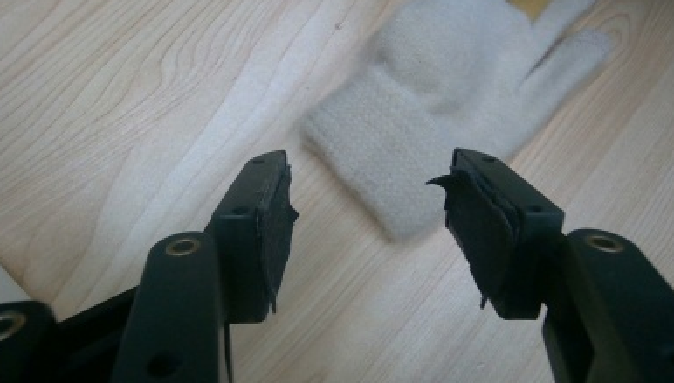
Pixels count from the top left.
the spot at (287,366) vs the spot at (168,294), which is further away
the spot at (287,366)
the spot at (498,348) vs the spot at (598,151), which is further away
the spot at (598,151)
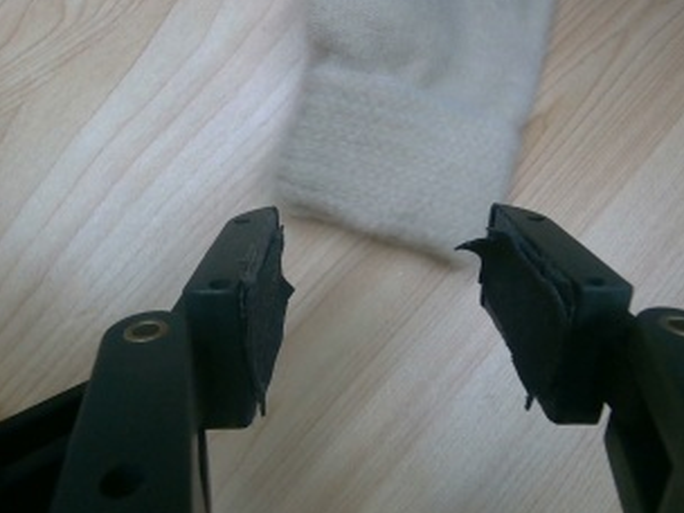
the spot at (484,322) vs the spot at (205,313), which is further away
the spot at (484,322)
the spot at (122,354) vs the spot at (527,127), which is further away
the spot at (527,127)
